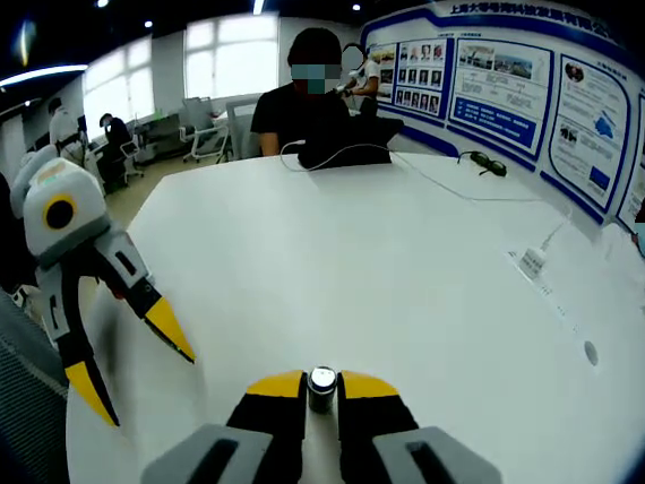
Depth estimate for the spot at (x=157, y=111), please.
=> Close to 309.8 cm.
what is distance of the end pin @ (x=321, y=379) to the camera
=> About 10.2 cm.
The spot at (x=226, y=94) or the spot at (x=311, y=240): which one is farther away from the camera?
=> Farther: the spot at (x=226, y=94)
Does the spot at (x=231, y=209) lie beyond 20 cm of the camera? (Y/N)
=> Y
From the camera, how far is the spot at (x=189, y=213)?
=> Depth: 34.1 cm.
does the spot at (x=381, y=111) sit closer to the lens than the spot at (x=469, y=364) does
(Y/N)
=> N
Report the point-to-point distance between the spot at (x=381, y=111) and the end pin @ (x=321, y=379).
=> approx 418.2 cm
